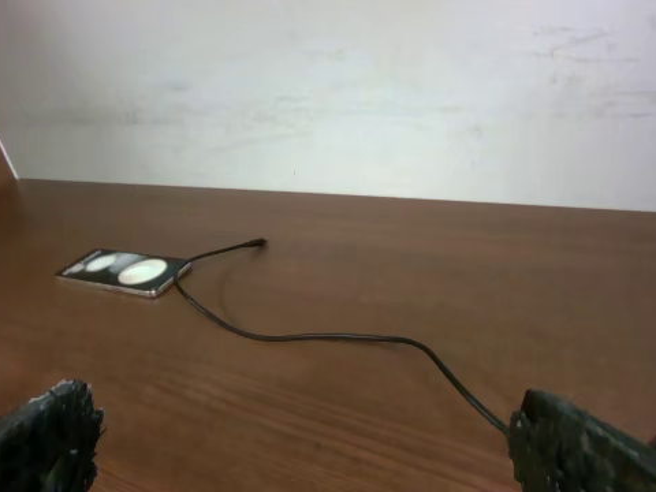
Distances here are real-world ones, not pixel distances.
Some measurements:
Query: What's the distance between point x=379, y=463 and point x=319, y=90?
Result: about 49.8 cm
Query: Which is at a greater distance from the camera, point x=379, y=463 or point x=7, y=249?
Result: point x=7, y=249
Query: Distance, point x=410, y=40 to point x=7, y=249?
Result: about 63.5 cm
